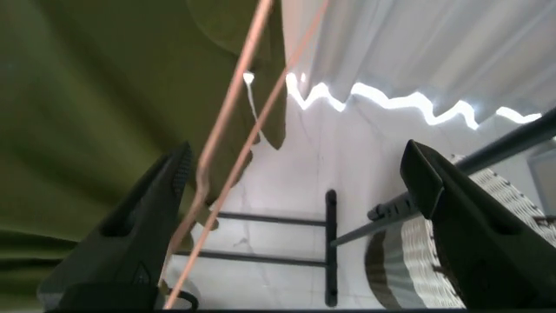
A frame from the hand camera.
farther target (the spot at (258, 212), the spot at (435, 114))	The spot at (435, 114).
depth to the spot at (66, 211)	278 mm.
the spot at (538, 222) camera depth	657 mm.
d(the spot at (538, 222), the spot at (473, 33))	607 mm.
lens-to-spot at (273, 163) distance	1151 mm.
